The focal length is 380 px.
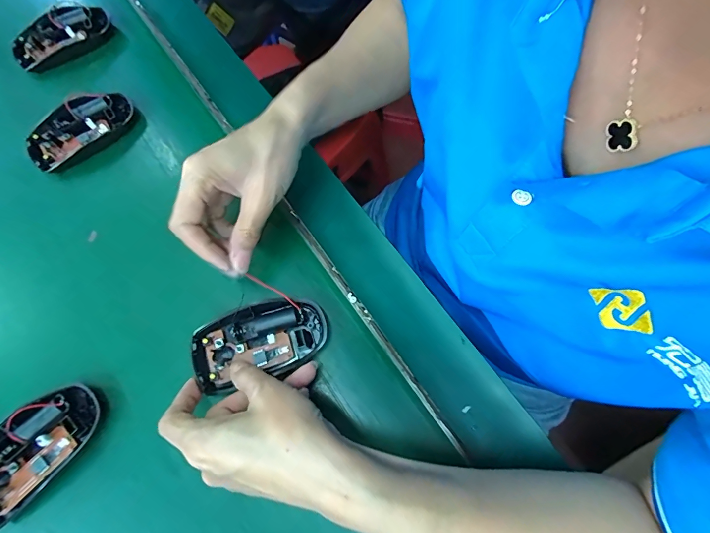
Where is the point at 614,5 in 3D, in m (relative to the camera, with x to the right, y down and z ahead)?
(0.098, -0.098, 0.143)

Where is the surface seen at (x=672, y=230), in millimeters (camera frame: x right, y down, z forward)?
(100, -11, 119)

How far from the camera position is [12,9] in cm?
51.4

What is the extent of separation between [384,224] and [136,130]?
0.294 m

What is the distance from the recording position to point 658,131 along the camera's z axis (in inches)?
5.61

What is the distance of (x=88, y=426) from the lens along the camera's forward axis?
0.937ft

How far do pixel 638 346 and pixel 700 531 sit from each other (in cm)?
8.6

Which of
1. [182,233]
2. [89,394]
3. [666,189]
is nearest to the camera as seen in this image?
[666,189]

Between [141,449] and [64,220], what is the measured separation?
0.229 meters

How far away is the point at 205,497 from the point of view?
11.30 inches

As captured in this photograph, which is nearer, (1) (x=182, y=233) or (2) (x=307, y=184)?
(1) (x=182, y=233)

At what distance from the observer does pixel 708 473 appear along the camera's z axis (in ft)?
0.573

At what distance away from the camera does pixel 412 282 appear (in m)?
0.322

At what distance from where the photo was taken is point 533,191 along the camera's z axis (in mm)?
198

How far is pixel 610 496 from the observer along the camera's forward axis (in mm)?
209

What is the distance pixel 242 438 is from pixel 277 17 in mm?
867

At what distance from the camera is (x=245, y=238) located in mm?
280

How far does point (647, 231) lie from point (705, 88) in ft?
0.168

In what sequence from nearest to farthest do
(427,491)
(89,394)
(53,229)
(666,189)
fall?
(666,189) → (427,491) → (89,394) → (53,229)

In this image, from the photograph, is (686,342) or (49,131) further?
(49,131)

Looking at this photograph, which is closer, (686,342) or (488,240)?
(686,342)

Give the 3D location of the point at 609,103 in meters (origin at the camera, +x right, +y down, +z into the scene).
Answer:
(0.105, -0.067, 0.156)
